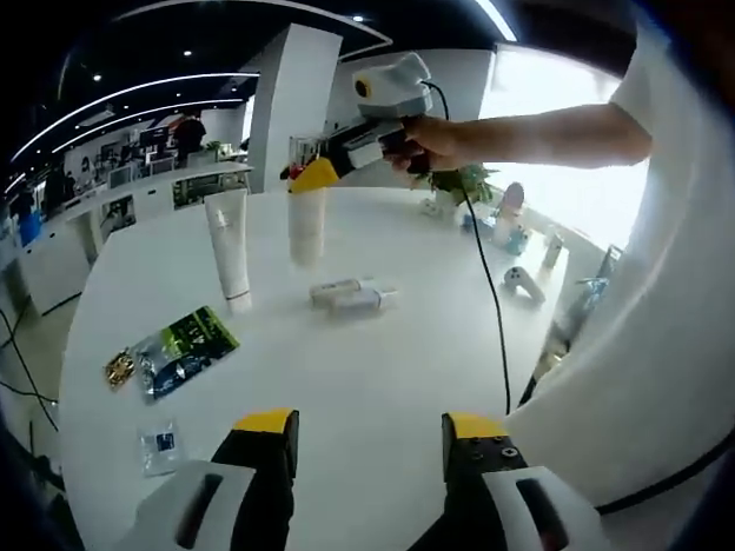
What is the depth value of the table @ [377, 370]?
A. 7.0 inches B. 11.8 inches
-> B.
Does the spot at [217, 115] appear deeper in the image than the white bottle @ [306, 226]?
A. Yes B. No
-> A.
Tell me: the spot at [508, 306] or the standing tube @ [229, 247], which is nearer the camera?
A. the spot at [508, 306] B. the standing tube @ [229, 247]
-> B.
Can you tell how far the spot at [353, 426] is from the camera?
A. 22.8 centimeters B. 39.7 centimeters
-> A.
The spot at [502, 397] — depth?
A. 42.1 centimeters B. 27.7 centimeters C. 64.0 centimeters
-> B.
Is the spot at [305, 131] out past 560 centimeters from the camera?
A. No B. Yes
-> A.
